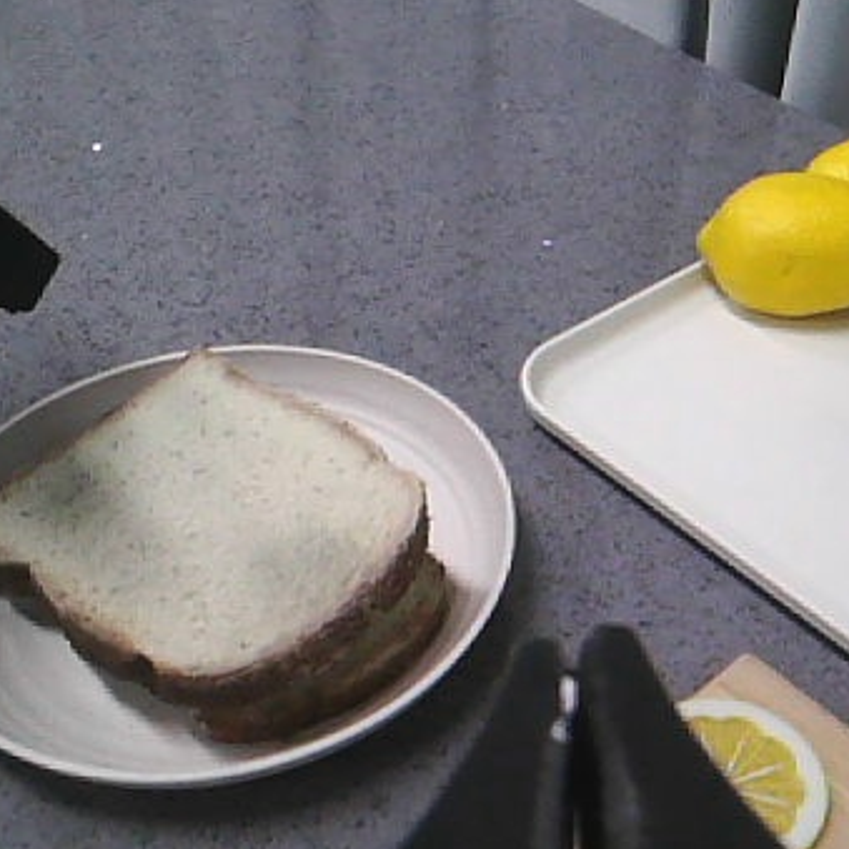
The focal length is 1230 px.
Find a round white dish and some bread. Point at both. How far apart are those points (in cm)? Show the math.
Round white dish: at (8, 677), depth ≈ 40.1 cm
Bread: at (226, 547), depth ≈ 38.8 cm
Offset in the image plane ≈ 8.5 cm
Depth offset = 40.1 − 38.8 = 1.3 cm
Straight-line distance = √(offset in the image plane² + depth offset²) = √(8.5² + 1.3²) = 8.6 cm
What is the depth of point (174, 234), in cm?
60.2
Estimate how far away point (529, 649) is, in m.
0.109
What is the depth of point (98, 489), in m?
0.411
